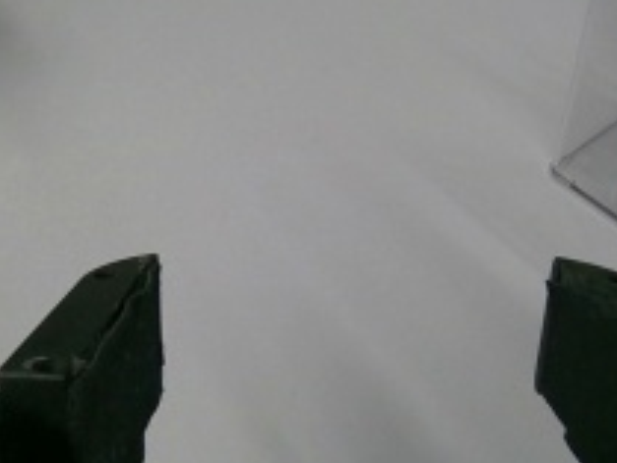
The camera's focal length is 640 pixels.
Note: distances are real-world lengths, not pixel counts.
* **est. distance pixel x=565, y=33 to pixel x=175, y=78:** 7 in
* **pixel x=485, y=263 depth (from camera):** 9 in
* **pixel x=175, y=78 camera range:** 12 in
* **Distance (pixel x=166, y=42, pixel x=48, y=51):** 3 in
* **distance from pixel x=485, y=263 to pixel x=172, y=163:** 5 in
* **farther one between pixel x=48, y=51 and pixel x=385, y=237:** pixel x=48, y=51
